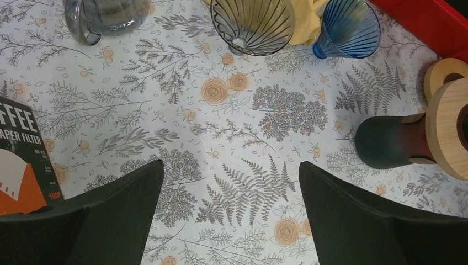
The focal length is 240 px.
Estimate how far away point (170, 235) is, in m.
0.321
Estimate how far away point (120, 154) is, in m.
0.319
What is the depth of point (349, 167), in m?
0.391
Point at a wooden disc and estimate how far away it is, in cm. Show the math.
Position in the image: (449, 101)
Edges: (446, 84), (446, 171)
Apparent size = 171 - 84 = 87 px
Actual size ≈ 9.9 cm
Depth = focal length × actual size / apparent size = 240 × 9.9 / 87 = 27.3 cm
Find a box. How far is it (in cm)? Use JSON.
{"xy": [30, 187], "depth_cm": 24.0}
